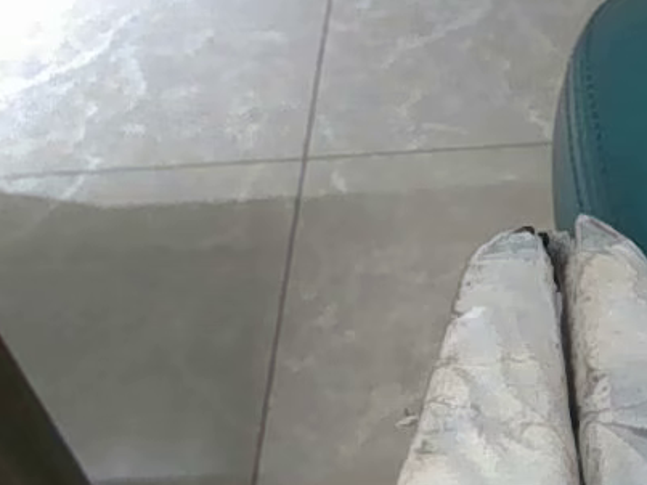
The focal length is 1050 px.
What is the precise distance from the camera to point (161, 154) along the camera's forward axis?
130.9 centimetres

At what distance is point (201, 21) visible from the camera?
5.032ft

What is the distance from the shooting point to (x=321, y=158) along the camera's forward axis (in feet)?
4.109

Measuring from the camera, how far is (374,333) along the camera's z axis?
1024 millimetres

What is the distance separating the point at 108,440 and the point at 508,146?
55.8 cm

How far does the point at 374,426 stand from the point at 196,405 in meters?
0.176

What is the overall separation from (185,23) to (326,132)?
365 millimetres

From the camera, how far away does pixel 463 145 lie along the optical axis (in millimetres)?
1224

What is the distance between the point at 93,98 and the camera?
1425mm

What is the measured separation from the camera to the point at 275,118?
4.363 ft

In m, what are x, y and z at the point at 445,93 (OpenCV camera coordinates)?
(0.156, -0.185, 1.308)

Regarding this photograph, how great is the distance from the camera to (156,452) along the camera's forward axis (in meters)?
0.962

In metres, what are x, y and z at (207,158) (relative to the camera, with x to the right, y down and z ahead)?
(-0.134, -0.099, 1.288)

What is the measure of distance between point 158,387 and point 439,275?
301 mm

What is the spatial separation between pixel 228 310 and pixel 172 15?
0.633m

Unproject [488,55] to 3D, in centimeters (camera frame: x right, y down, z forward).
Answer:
(21.8, -24.3, 135.9)

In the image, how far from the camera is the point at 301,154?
4.149 feet
